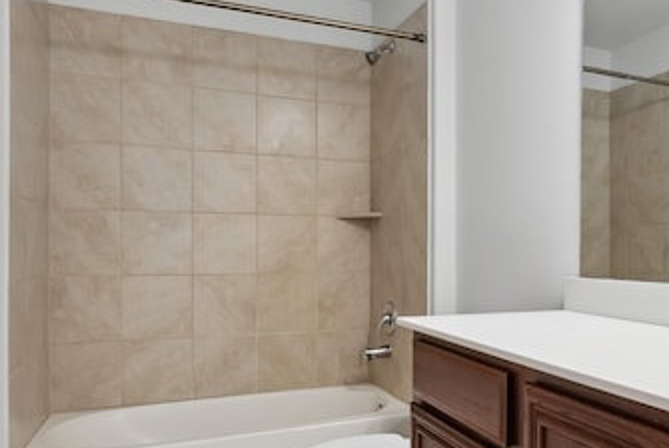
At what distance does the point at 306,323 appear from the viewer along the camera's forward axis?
309 cm

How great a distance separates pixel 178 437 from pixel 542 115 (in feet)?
7.03

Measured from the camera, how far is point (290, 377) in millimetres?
3057

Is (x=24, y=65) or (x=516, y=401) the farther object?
(x=24, y=65)

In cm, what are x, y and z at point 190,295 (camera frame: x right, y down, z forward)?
(-65, 34, 297)

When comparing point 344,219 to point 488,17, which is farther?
point 344,219

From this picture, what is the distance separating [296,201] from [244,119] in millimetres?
470

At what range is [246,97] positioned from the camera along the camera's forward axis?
305 centimetres

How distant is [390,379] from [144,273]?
1241mm

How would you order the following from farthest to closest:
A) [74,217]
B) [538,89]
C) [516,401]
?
[74,217] → [538,89] → [516,401]

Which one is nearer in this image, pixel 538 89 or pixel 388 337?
pixel 538 89

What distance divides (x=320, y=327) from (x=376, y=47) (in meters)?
1.49

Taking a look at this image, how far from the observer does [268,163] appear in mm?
3061

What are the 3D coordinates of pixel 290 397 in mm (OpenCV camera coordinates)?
(-195, 855, 3005)

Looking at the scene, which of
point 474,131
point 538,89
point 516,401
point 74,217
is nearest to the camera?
point 516,401

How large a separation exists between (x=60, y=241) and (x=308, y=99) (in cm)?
129

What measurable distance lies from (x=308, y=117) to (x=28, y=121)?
47.7 inches

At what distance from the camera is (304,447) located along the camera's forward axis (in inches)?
92.7

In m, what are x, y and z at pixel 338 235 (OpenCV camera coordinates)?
(0.04, 0.06, 3.15)

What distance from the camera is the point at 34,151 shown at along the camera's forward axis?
2.50m

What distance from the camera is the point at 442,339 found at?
1.32 meters

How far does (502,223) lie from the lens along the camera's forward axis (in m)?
2.03

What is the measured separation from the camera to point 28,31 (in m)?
2.41
